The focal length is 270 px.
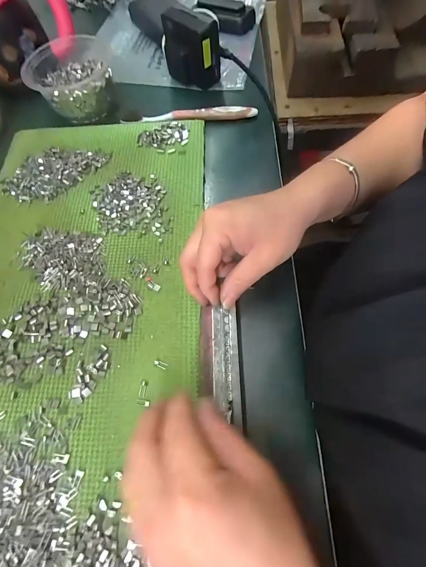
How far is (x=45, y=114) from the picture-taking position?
449mm

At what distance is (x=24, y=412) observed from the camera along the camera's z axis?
234 millimetres

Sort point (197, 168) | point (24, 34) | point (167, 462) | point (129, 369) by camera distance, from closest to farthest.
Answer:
point (167, 462) → point (129, 369) → point (197, 168) → point (24, 34)

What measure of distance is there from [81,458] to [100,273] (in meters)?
0.163

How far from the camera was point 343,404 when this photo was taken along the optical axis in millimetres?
153

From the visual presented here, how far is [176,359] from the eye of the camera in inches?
9.52

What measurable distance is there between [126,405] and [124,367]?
0.104 feet

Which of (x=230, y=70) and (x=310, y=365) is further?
(x=230, y=70)

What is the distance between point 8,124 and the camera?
1.441 ft

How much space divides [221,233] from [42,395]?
20.8 cm

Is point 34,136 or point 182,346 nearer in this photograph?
point 182,346

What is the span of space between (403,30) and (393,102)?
0.279 ft

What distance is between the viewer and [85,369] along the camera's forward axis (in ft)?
0.791

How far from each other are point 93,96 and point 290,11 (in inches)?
13.27

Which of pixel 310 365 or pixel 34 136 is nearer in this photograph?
pixel 310 365

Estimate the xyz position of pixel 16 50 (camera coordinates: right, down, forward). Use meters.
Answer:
(-0.270, -0.322, 0.377)

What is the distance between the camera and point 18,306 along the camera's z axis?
272 millimetres

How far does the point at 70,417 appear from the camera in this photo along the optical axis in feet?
0.752

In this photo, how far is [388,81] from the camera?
37.0cm

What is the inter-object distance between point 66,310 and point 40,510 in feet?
0.510

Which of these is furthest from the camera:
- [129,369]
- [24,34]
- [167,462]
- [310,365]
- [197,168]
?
[24,34]

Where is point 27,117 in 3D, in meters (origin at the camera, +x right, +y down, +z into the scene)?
(-0.301, -0.270, 0.444)

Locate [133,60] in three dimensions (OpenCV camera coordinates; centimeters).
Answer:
(-12.6, -35.4, 43.3)
